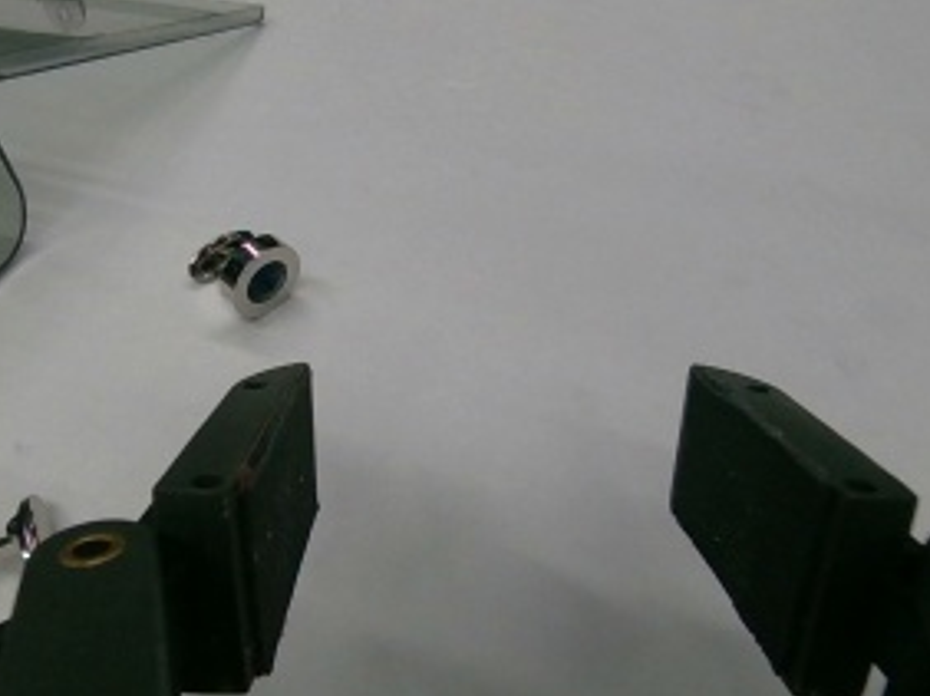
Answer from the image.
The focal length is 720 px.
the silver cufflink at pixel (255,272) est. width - 2 cm
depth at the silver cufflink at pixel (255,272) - 15 cm
